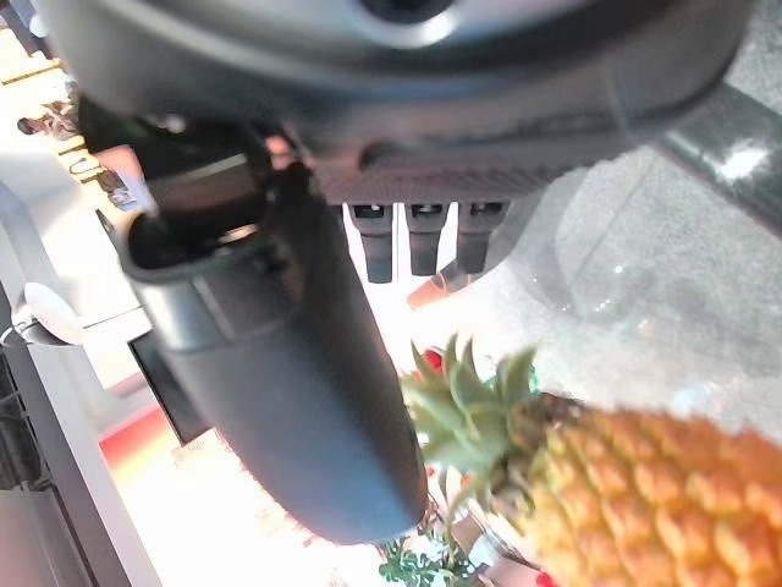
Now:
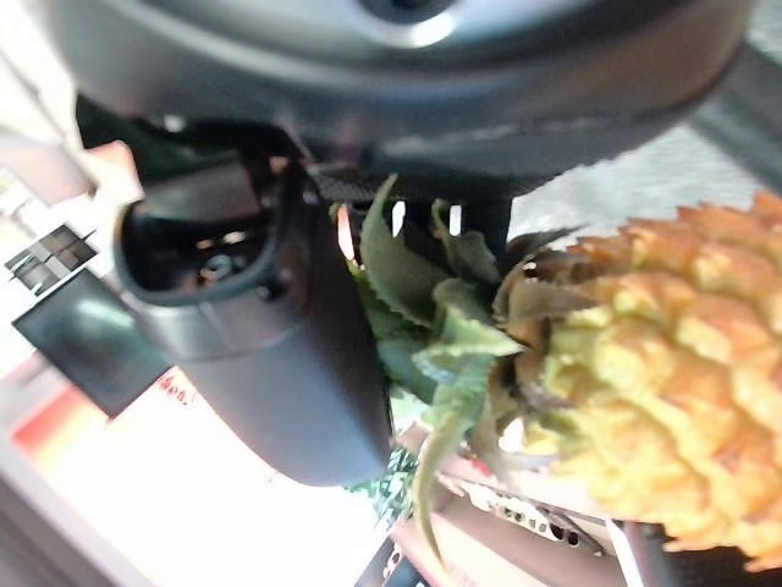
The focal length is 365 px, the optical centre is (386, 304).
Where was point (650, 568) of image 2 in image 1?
out of view
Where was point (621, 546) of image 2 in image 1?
out of view
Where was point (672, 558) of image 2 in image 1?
out of view
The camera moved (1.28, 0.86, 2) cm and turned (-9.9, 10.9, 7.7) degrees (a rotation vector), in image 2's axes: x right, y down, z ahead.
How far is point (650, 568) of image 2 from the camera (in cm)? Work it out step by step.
Same point in image 1: out of view, so can't triangulate
Depth by eye ~ 13.0 cm
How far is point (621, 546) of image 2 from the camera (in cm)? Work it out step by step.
Same point in image 1: out of view, so can't triangulate
Depth by eye ~ 13.7 cm
